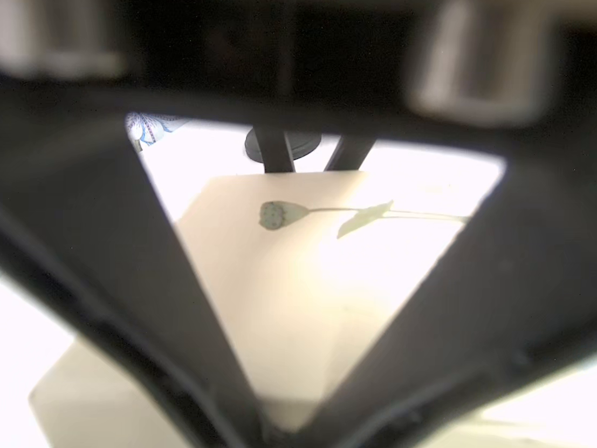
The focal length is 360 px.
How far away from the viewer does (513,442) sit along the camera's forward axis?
0.05 meters

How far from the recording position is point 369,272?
7.7 centimetres

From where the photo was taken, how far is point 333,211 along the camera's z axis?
97 mm

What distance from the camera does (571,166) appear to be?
0.02m

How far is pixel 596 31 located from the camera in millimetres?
21

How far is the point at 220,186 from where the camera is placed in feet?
0.37

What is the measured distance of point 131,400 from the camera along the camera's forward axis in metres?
0.06

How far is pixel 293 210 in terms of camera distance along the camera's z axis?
9.8cm
